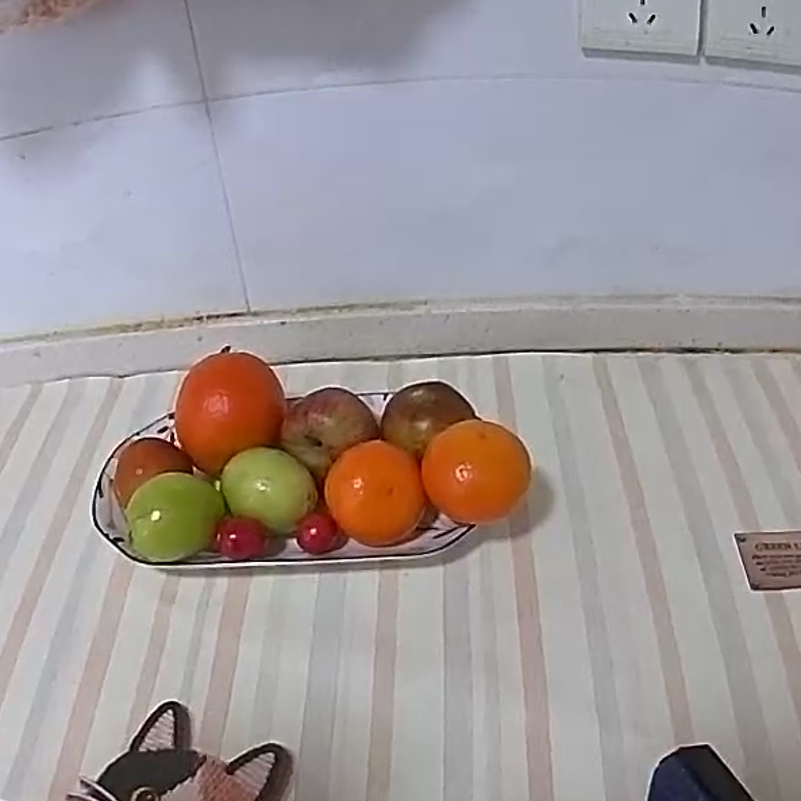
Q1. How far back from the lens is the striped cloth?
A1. 44.8 centimeters

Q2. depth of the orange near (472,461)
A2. 48.2 centimeters

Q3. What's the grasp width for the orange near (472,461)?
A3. 6.4 centimeters

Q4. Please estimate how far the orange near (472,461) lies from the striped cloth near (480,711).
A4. 14.4 centimeters

